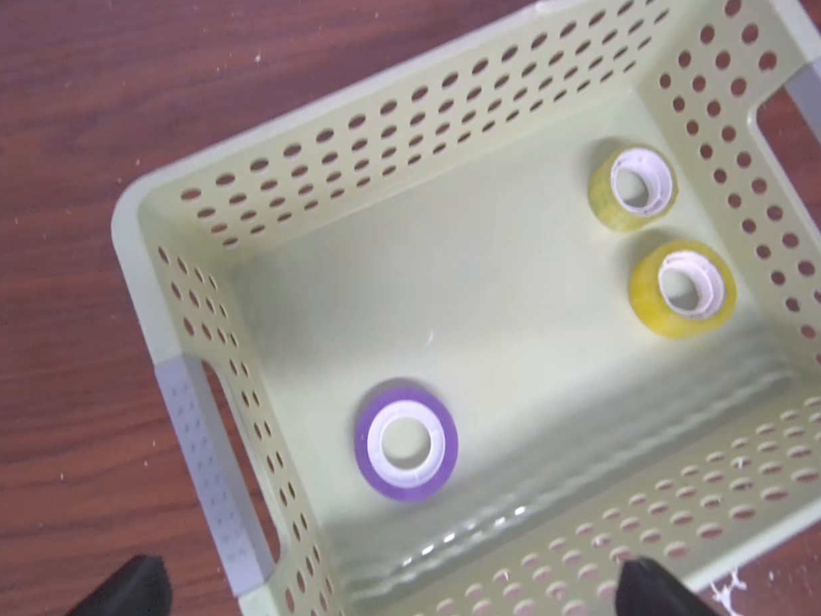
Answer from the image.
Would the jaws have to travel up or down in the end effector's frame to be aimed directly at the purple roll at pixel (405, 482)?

Down

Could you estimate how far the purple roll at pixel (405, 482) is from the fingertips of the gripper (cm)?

Roughly 14.1cm

